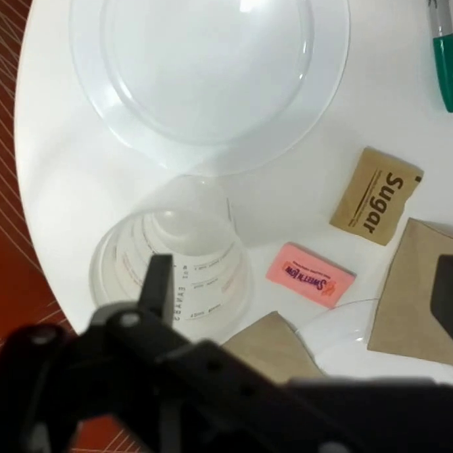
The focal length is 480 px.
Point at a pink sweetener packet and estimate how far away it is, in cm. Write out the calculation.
Position in the image: (300, 271)
Edges: (275, 259), (343, 293)
Size in the image = sqrt((343 - 275)**2 + (293 - 259)**2) = 76 px
Real size ~ 6.1 cm
Depth = focal length * real size / size in the image = 480 * 6.1 / 76 = 38.5 cm
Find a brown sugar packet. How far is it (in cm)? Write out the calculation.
Position in the image: (384, 181)
Edges: (359, 235), (395, 158)
Size in the image = sqrt((395 - 359)**2 + (235 - 158)**2) = 85 px
Real size ~ 6.2 cm
Depth = focal length * real size / size in the image = 480 * 6.2 / 85 = 35.0 cm
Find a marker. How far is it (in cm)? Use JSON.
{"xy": [452, 75], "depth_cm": 31.5}
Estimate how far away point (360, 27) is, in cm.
31.8
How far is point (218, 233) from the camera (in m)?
0.374
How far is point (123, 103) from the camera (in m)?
0.344
